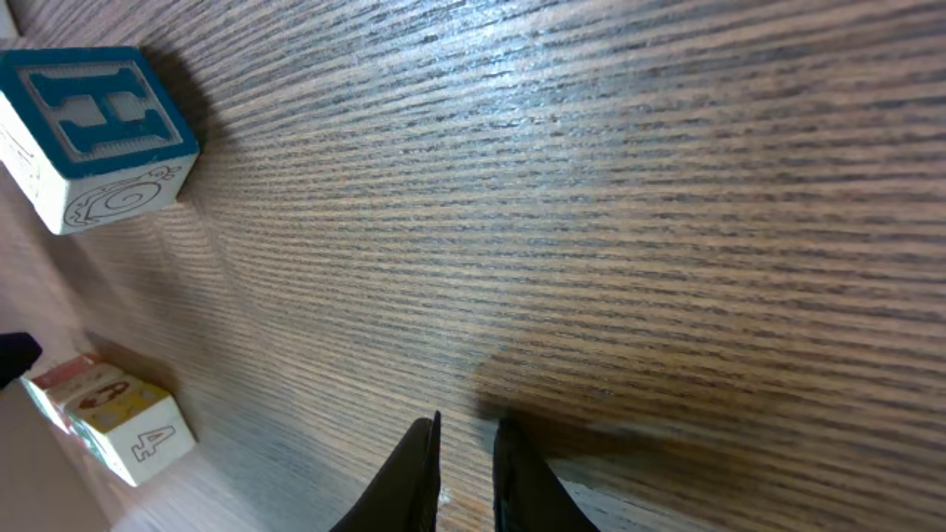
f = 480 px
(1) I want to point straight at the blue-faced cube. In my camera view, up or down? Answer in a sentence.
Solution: I'd say up.
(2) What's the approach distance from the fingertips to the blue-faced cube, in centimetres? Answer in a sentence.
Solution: I'd say 3.1cm.
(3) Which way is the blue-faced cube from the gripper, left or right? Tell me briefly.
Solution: Left.
